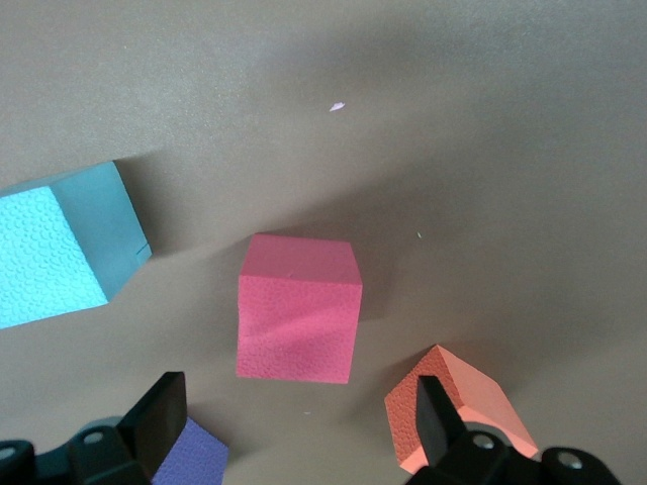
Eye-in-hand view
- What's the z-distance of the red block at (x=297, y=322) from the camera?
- About 7.7 inches.
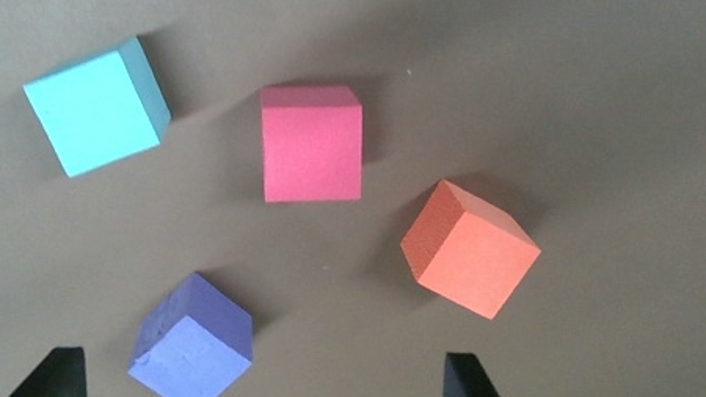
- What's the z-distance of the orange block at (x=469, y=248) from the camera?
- About 15.7 inches.
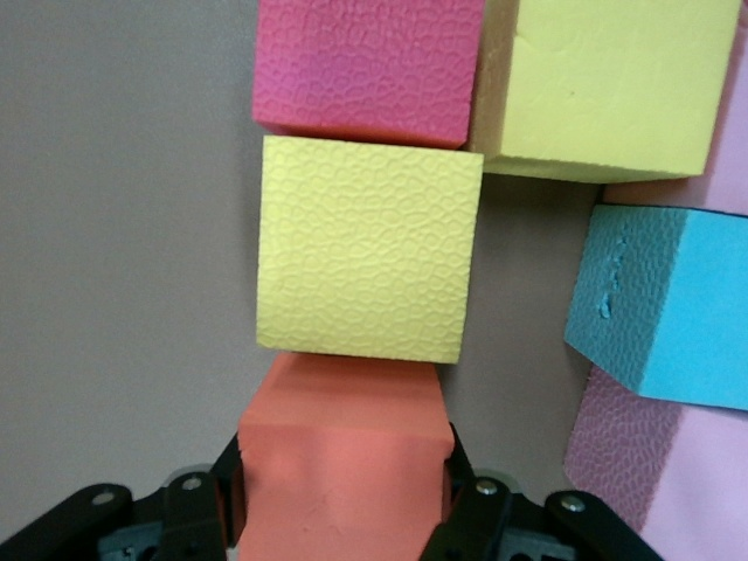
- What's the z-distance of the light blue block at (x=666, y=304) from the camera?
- About 5.3 inches.
